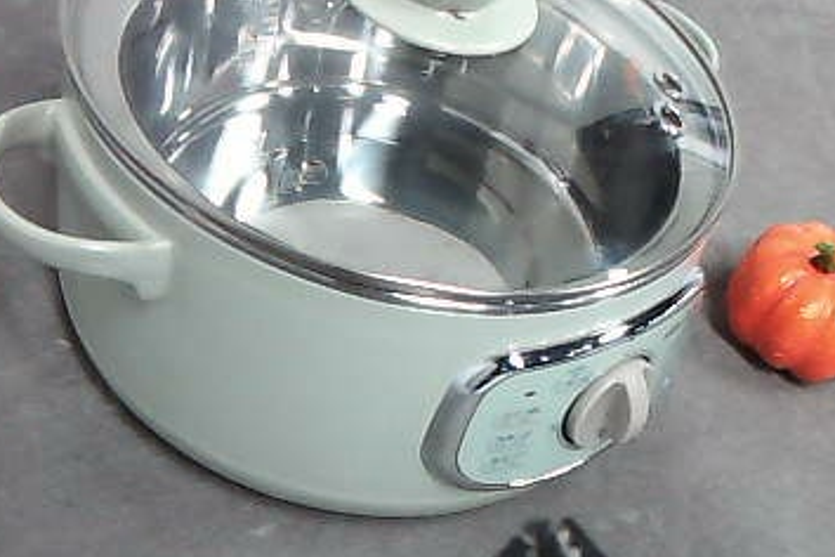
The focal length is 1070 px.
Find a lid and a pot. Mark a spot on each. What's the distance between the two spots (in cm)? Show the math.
Lid: at (550, 173), depth ≈ 49.9 cm
Pot: at (395, 161), depth ≈ 51.5 cm
Gap in the image plane ≈ 7.5 cm
Depth gap = 51.5 - 49.9 = 1.6 cm
Distance = √(gap in the image plane² + depth gap²) = √(7.5² + 1.6²) = 7.7 cm
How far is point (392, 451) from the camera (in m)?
0.362
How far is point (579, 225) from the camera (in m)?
0.492
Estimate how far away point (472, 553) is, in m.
0.422
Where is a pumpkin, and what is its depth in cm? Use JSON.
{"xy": [812, 303], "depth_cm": 50.8}
